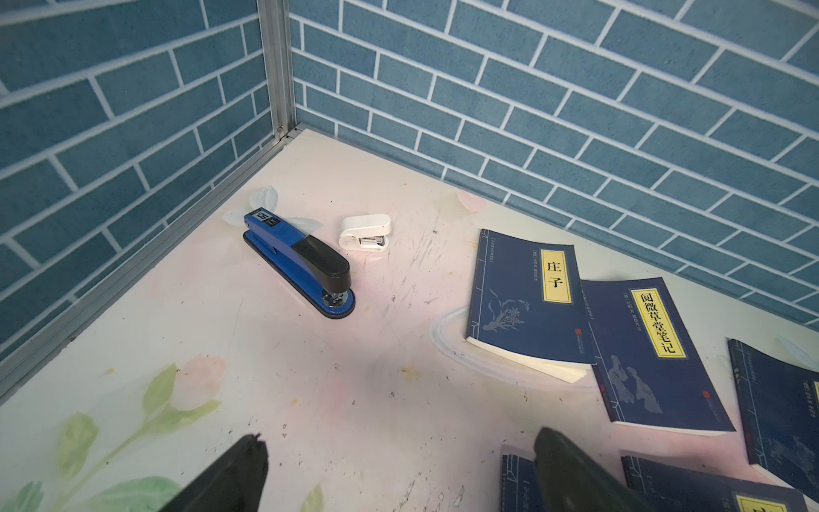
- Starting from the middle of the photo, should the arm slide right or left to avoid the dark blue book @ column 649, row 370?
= left
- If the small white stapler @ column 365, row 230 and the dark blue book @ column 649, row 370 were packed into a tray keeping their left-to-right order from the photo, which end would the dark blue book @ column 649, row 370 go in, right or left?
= right
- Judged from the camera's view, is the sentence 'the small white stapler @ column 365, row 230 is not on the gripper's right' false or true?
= true
